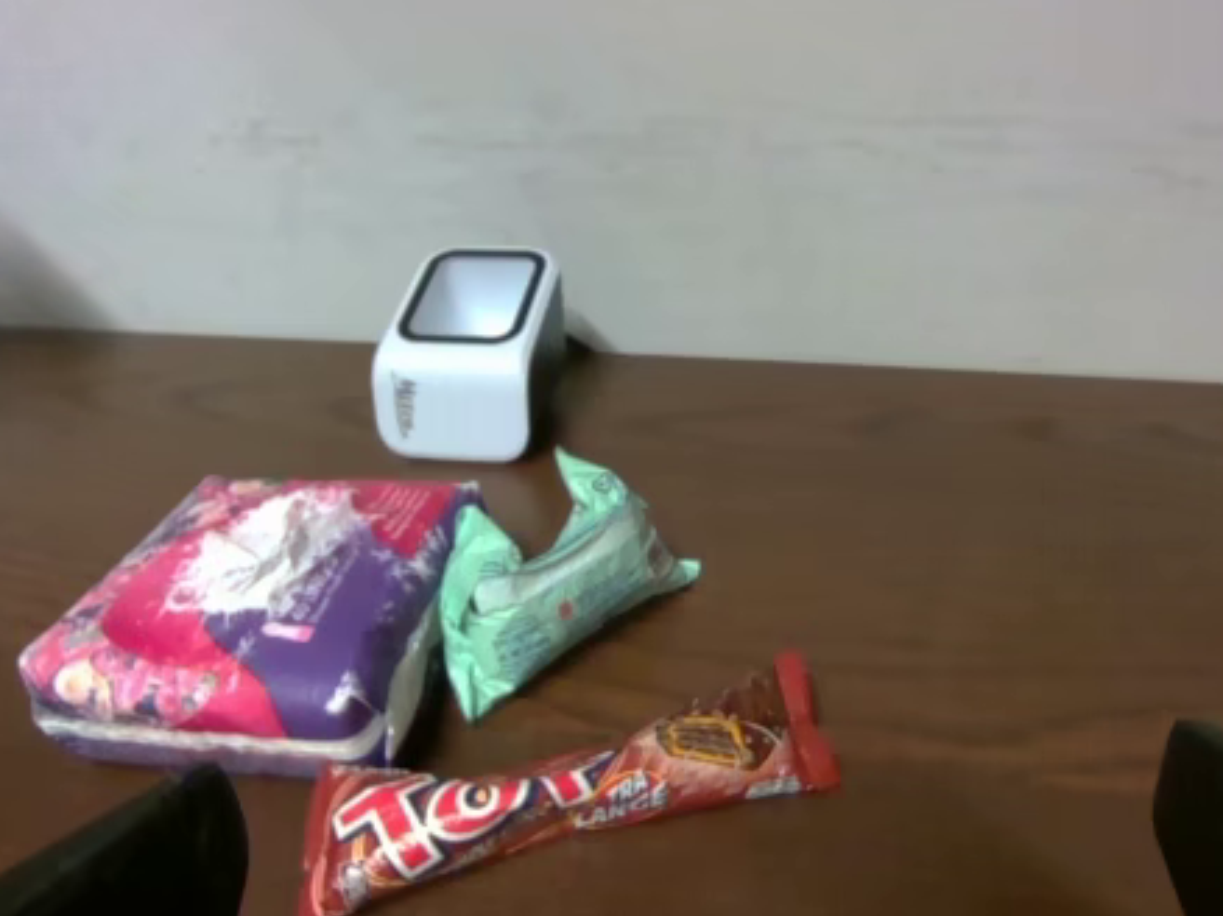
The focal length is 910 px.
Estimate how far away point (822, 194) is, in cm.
54.2
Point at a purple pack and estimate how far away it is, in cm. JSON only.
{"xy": [241, 649], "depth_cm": 28.8}
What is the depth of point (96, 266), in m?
0.669
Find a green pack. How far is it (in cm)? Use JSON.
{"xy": [520, 607], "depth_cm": 32.7}
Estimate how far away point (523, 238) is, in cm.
59.4
